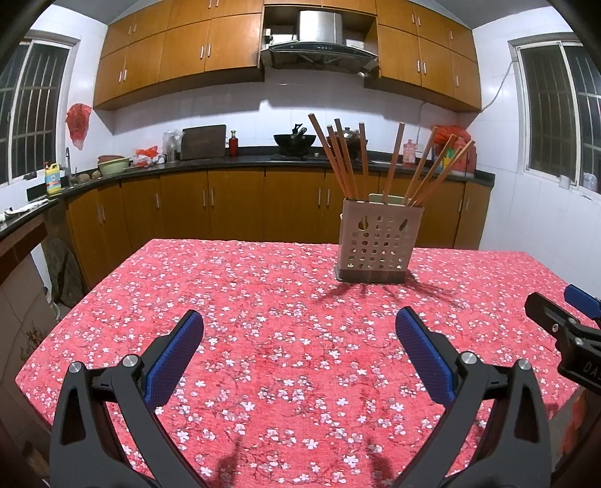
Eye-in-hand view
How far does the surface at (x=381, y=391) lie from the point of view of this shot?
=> 7.5in
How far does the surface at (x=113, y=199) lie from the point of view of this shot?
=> 49.3in
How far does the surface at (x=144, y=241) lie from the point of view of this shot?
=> 59.2in
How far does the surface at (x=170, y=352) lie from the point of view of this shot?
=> 2.8in
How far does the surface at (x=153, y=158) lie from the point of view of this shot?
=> 66.4in
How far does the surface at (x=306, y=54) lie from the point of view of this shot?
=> 50.0in
